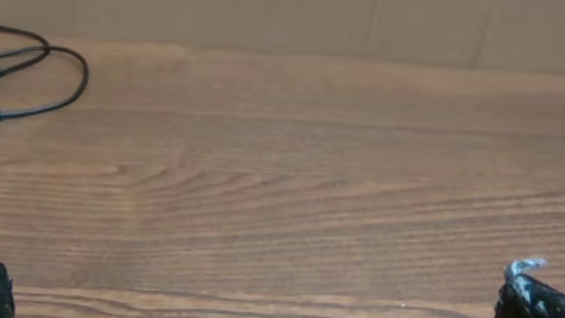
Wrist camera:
Seen from the camera, the point at x=275, y=286 lies at a depth of 32 cm.
Seen from the camera, the point at x=461, y=231 lies at a depth of 38 cm.
Seen from the camera, the point at x=358, y=3 lies at a depth of 59 cm.
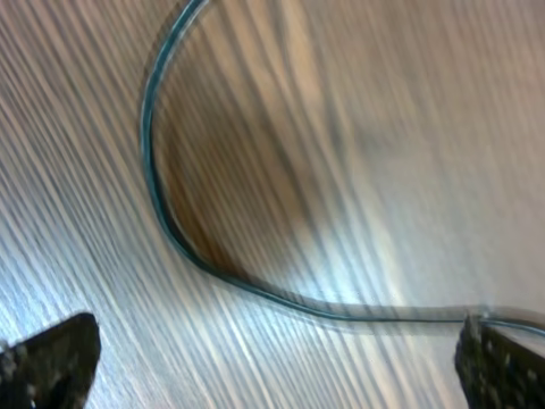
Seen from the camera, the point at x=221, y=347 lies at a depth of 15 cm.
Seen from the camera, the point at x=236, y=370 lies at a depth of 15 cm.
Seen from the camera, the point at x=330, y=214 lies at a depth of 15 cm.
